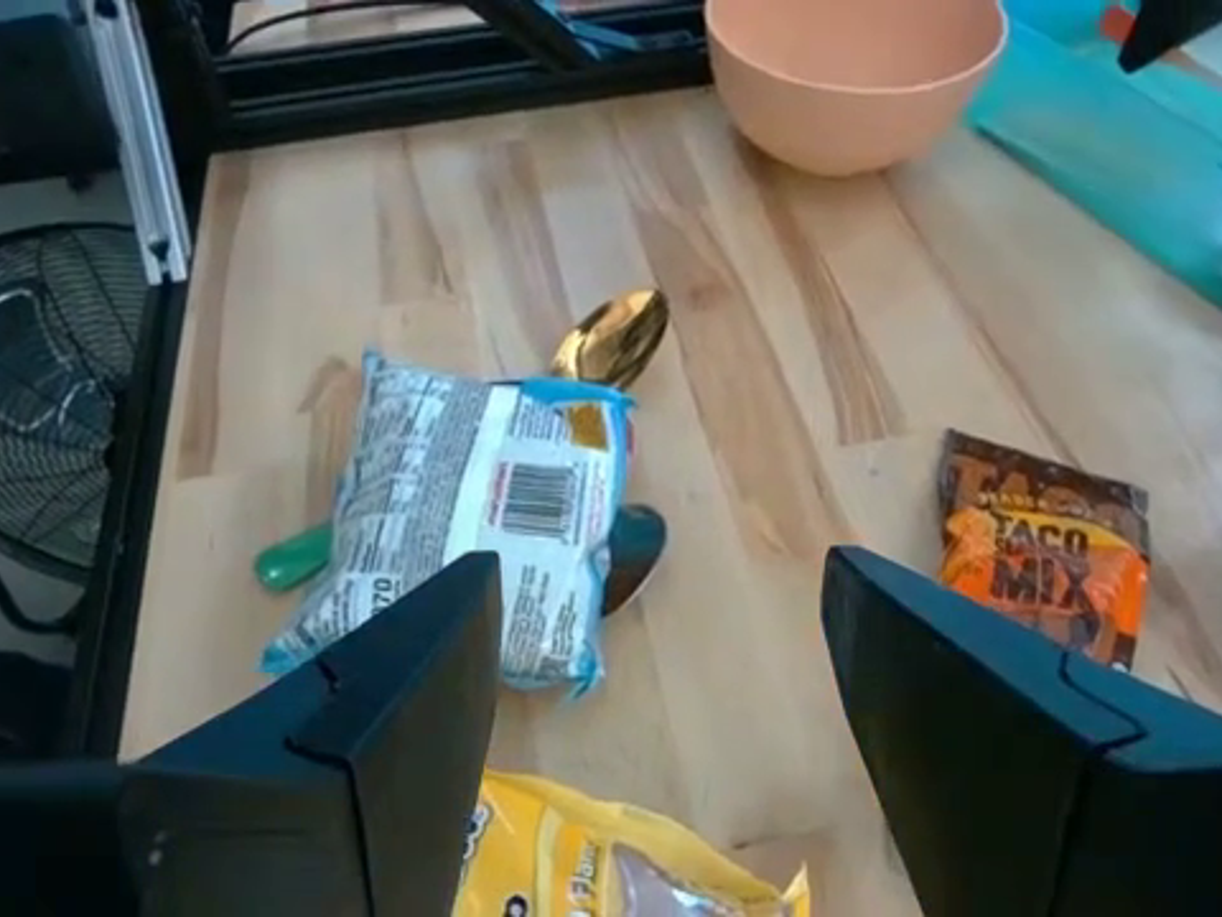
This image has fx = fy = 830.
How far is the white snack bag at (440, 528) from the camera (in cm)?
28.5
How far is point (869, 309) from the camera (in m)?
0.395
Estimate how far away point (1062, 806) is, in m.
0.061
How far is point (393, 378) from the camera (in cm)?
30.9
